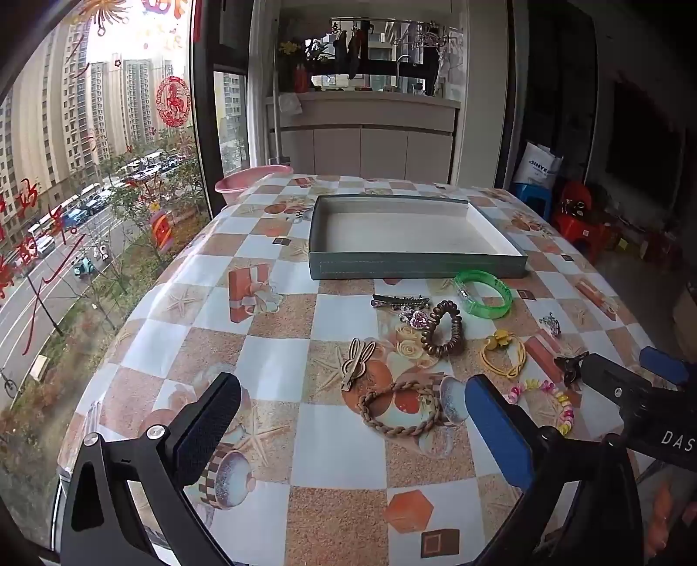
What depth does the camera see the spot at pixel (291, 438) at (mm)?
169 mm, roughly.
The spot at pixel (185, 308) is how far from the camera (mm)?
The camera is 259 mm from the spot at pixel (185, 308).
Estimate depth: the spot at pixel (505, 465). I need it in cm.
It's roughly 6.4 cm from the lens.
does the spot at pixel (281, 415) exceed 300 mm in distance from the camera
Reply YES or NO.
NO
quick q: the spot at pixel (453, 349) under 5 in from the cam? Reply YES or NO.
NO
